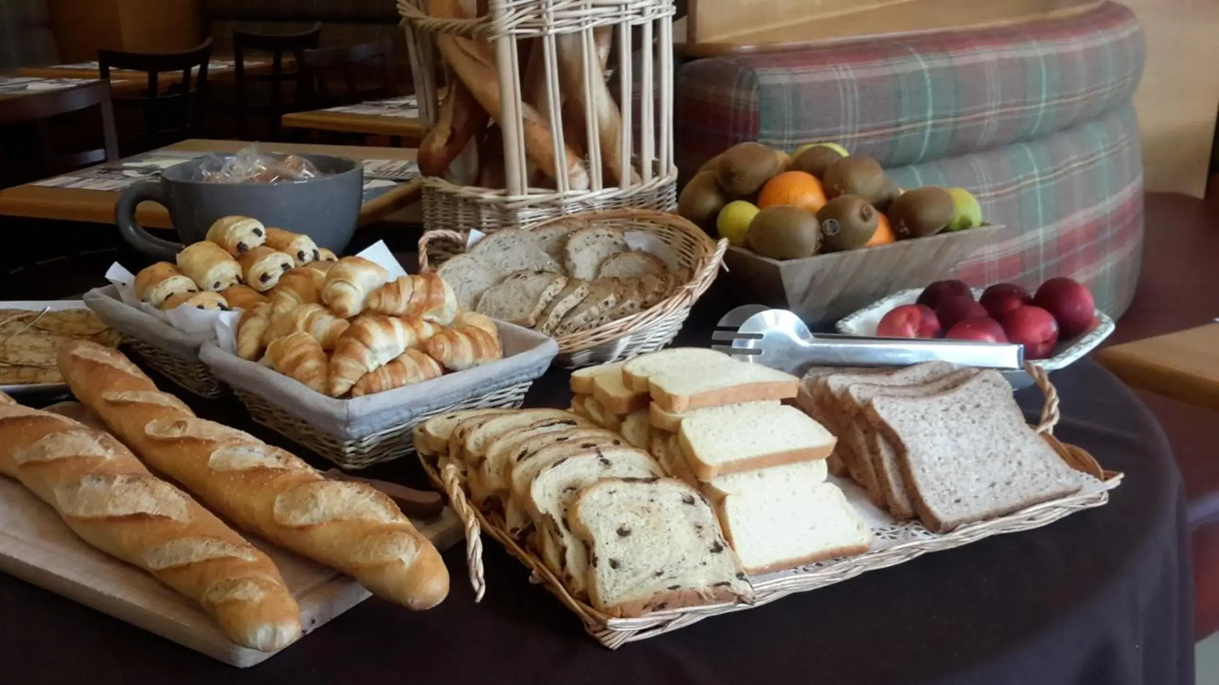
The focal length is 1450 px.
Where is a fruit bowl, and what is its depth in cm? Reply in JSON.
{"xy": [849, 273], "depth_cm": 138.3}
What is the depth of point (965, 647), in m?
0.926
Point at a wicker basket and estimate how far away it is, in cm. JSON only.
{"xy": [796, 575], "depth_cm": 95.2}
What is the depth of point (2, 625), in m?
0.966
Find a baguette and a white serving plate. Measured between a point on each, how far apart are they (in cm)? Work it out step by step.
Baguette: at (112, 502), depth ~ 99.1 cm
White serving plate: at (913, 294), depth ~ 143.5 cm
Difference in the image plane ~ 69.2 cm
Depth difference = 143.5 - 99.1 = 44.4 cm
Straight-line distance = sqrt(difference in the image plane**2 + depth difference**2) = sqrt(69.2**2 + 44.4**2) = 82.2 cm
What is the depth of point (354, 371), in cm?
109.3
